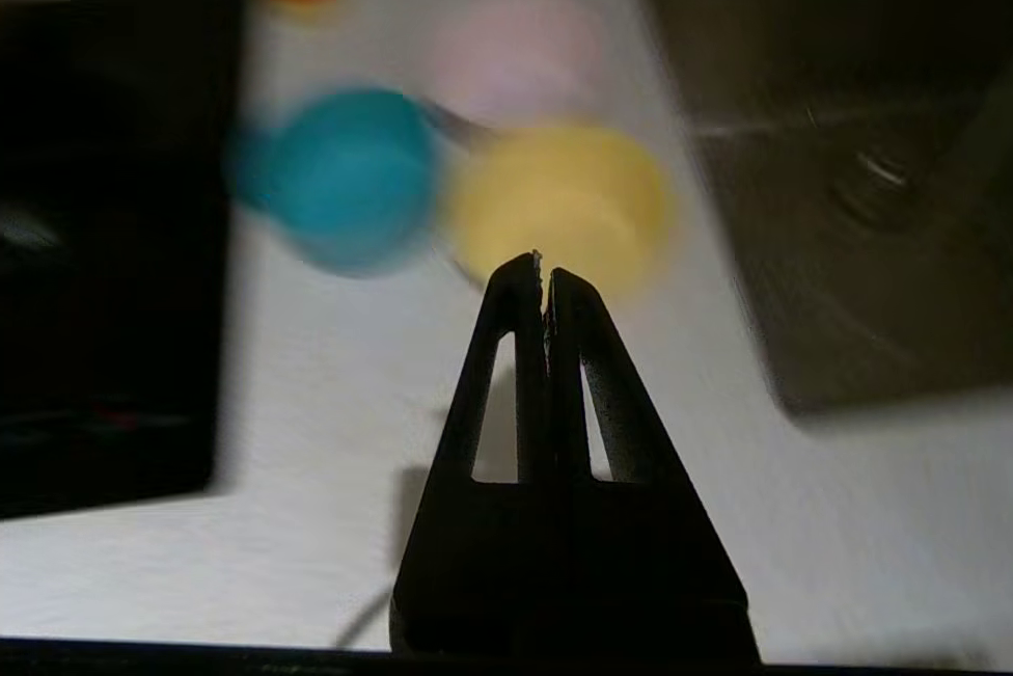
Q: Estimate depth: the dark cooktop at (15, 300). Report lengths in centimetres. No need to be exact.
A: The camera is 44 centimetres from the dark cooktop at (15, 300).
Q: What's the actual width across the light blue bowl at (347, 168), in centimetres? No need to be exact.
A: 12 centimetres
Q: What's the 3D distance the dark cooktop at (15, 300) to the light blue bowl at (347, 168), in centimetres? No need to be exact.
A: Best guess: 23 centimetres.
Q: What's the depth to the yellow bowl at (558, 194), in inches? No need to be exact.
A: Close to 16 inches.
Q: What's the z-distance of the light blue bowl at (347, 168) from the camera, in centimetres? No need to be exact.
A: The camera is 46 centimetres from the light blue bowl at (347, 168).
